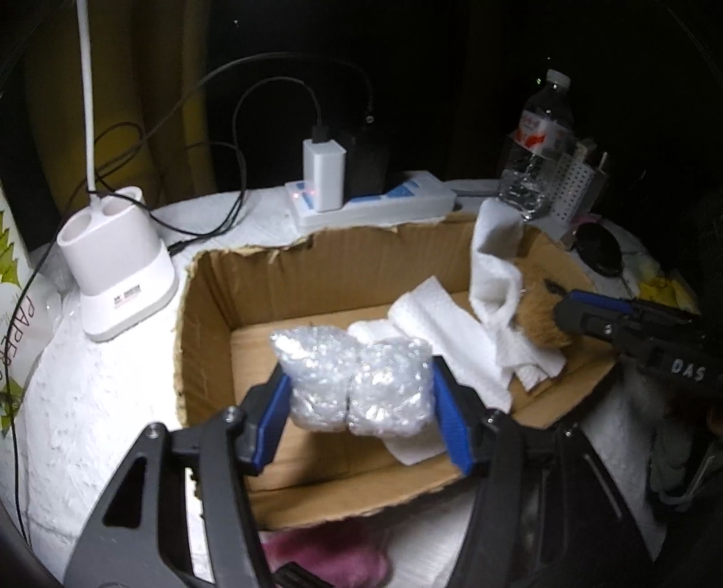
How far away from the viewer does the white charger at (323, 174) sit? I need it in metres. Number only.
0.219
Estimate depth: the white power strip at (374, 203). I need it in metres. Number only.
0.265
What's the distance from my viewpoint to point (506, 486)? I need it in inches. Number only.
1.8
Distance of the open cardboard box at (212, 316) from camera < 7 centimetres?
no
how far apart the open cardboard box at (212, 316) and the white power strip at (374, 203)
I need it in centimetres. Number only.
18.9
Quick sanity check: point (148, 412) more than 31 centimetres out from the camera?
no
